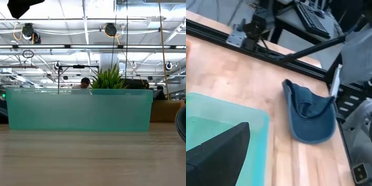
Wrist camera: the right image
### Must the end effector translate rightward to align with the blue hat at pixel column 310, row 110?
Yes

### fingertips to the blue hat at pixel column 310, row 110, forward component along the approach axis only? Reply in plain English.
In the gripper's forward direction, the gap from the tips to the blue hat at pixel column 310, row 110 measures 409 millimetres.

